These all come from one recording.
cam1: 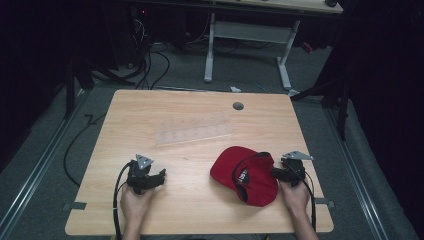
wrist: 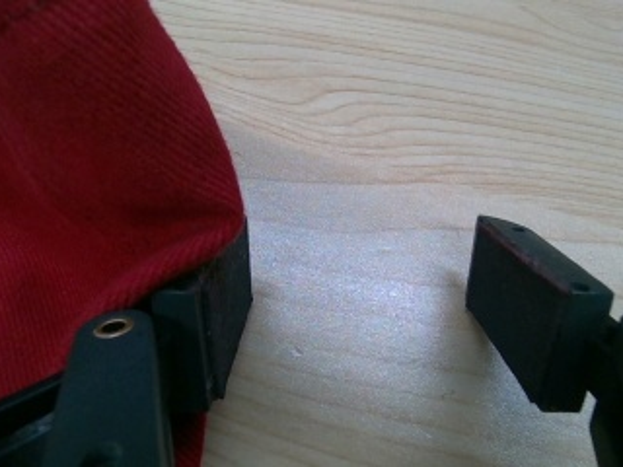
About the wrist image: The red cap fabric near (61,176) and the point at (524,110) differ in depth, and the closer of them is the red cap fabric near (61,176).
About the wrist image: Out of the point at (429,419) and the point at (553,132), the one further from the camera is the point at (553,132).
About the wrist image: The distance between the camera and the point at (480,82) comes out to 151 mm.
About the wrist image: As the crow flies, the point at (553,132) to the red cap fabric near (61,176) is 146 mm.
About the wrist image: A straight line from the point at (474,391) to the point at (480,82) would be 108 mm long.
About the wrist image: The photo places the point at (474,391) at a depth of 104 mm.
